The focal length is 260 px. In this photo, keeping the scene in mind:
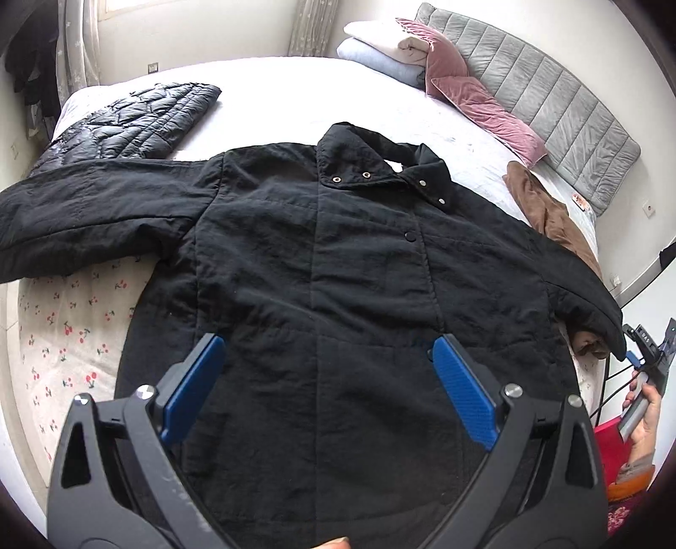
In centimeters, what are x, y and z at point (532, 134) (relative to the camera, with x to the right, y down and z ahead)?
(104.3, -67.1, 87.9)

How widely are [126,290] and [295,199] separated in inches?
9.05

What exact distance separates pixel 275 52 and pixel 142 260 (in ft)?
7.828

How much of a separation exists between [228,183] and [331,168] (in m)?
0.159

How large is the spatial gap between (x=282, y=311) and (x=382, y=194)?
0.822 feet

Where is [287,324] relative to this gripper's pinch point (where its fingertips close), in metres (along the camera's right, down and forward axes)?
(-0.034, 0.015, 0.085)

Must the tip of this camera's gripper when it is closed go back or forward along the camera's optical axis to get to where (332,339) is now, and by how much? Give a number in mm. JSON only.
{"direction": "forward", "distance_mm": 94}

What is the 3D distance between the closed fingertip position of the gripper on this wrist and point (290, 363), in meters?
0.088

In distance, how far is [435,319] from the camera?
0.884ft

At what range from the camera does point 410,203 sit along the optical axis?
15.23 inches

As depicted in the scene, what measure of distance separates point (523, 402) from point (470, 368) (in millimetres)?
28

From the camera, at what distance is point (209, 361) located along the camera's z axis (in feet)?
0.311

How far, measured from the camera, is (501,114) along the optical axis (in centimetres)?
93.5

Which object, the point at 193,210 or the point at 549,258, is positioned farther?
the point at 549,258

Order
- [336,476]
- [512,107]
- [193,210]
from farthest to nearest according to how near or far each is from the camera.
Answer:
[512,107] > [193,210] > [336,476]

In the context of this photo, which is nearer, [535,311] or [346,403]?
[346,403]

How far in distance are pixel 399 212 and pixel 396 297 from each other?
14.4 cm

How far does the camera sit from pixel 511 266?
339 millimetres

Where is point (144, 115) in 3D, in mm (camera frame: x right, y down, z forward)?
(-367, -303, 356)

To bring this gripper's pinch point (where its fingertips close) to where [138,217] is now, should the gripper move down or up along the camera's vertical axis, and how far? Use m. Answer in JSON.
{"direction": "up", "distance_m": 0.085}

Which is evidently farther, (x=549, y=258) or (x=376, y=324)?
(x=549, y=258)

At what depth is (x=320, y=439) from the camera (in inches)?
6.73

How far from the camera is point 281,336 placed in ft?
0.685

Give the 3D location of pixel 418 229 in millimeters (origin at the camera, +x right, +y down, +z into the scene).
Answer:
(130, -51, 352)

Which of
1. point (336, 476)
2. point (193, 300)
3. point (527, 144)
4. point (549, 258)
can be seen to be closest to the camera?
point (336, 476)

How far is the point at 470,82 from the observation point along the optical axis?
1.001 metres

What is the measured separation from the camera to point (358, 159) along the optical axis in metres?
0.387
